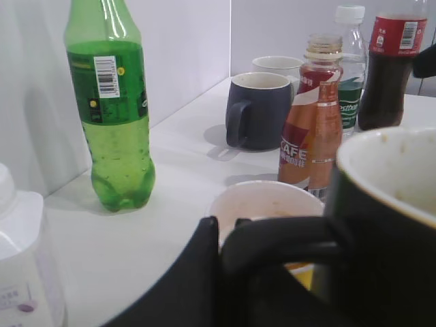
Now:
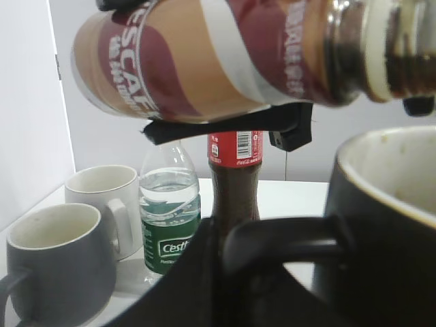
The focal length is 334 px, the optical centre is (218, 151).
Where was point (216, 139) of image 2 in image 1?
[383, 32]
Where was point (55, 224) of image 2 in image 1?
[252, 85]
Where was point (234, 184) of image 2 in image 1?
[390, 71]
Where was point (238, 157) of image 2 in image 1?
[400, 47]
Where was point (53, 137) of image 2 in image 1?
[221, 39]
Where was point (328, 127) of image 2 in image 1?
out of view
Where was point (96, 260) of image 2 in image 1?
[285, 107]
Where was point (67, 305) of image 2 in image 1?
[266, 131]
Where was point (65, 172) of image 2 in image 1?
[224, 71]
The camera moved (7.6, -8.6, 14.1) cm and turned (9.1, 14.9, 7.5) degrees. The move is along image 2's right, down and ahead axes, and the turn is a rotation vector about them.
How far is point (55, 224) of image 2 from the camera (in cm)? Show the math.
Same point in image 1: (252, 85)
Lens distortion: small
Without the rotation = (252, 85) rotated by (-9.1, -14.9, -7.5) degrees = (159, 141)
Parallax in x = 159 - 55 = 104 px
Pixels from centre = 159 - 218 = -59 px
Depth = (focal length * move right - pixels from centre * move ahead) / parallax = (334 * 7.6 - (-59) * 14.1) / 104 = (2538.4 - (-831.9)) / 104 = 3370.3 / 104 = 32.4 cm
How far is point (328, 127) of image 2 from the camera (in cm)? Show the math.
Same point in image 1: out of view, so can't triangulate
Depth ~ 60.0 cm
